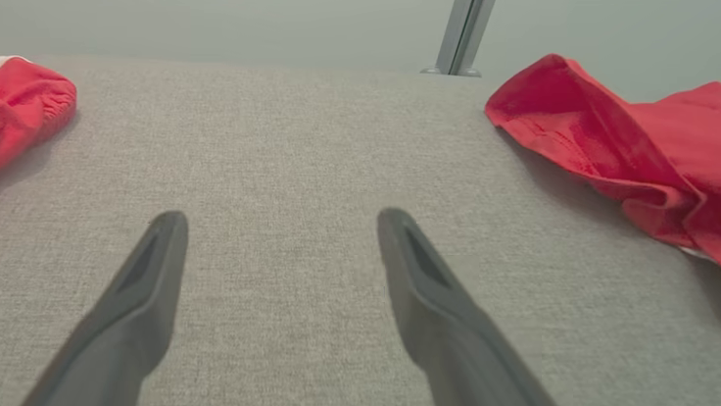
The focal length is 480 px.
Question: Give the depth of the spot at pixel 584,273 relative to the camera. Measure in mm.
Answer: 246mm

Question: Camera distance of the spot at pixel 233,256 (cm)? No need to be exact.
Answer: 21cm

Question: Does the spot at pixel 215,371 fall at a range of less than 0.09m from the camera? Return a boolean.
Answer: False

